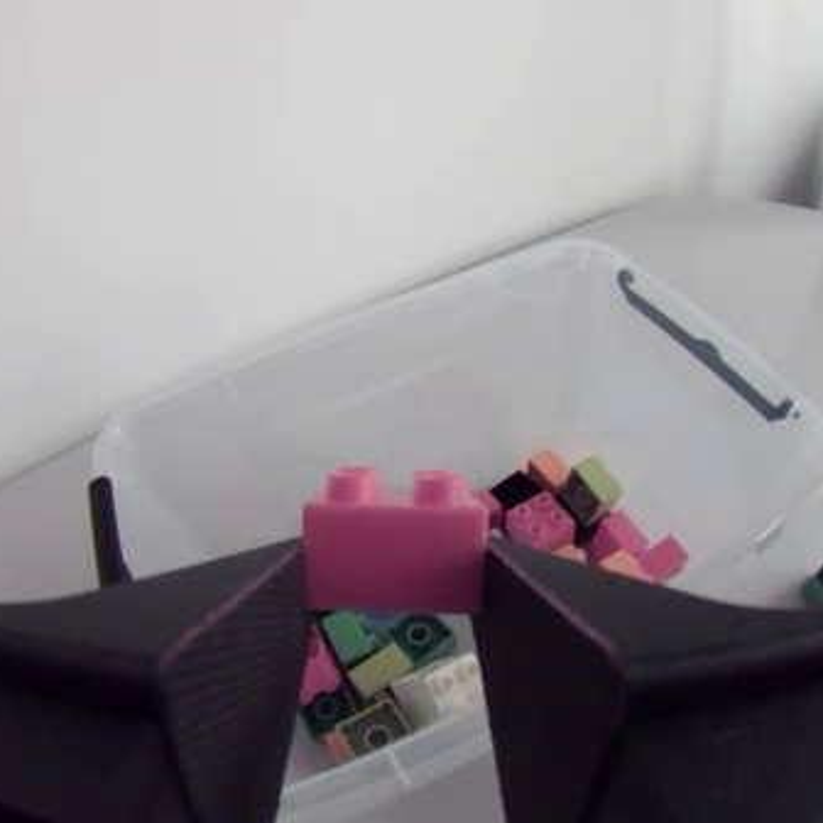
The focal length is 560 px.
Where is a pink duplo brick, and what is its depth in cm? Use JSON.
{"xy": [395, 532], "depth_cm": 9.5}
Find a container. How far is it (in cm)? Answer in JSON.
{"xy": [723, 371], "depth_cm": 23.2}
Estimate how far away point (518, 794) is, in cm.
6.7
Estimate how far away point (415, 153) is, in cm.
50.0
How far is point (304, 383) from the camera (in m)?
0.262
